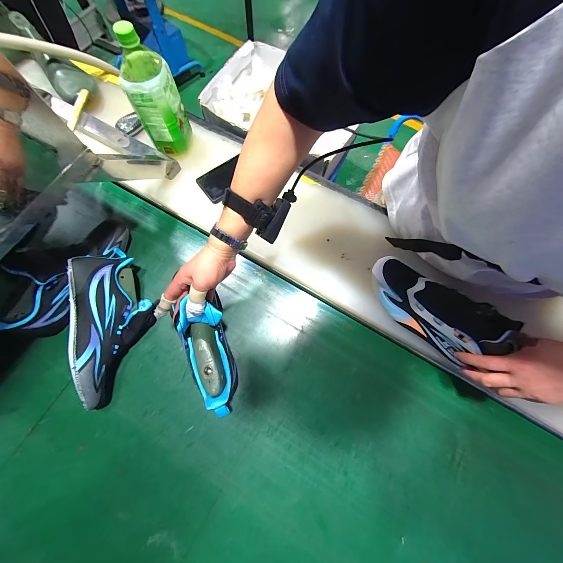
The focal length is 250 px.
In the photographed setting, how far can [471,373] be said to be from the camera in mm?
402

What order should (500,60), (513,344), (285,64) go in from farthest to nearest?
(513,344) → (285,64) → (500,60)

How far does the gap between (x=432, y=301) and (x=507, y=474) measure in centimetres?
36.1

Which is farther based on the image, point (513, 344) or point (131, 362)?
point (131, 362)

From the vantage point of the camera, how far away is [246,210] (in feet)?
1.117

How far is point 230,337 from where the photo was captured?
0.507 m

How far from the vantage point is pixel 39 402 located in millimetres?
481

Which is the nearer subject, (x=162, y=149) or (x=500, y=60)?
(x=500, y=60)

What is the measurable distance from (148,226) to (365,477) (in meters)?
0.678

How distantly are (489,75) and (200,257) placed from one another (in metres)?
0.334

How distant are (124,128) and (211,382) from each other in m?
0.637

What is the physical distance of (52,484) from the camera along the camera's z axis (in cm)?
43.9

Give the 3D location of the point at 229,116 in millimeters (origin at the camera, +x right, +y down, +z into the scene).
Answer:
(-140, -440, 666)

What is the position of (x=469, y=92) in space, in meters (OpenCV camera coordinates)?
(0.123, -0.124, 0.165)

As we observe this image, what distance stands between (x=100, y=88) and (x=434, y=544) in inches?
49.07

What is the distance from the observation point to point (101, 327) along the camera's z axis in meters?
0.440

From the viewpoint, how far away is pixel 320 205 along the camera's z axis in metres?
0.544

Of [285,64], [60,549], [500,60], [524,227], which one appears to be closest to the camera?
[500,60]

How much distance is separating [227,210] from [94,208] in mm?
469

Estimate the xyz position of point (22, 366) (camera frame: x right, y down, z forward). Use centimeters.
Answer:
(-51.9, 17.0, 49.7)

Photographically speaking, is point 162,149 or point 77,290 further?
point 162,149

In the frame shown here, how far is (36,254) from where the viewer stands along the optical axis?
44.8cm

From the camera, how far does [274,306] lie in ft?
1.745
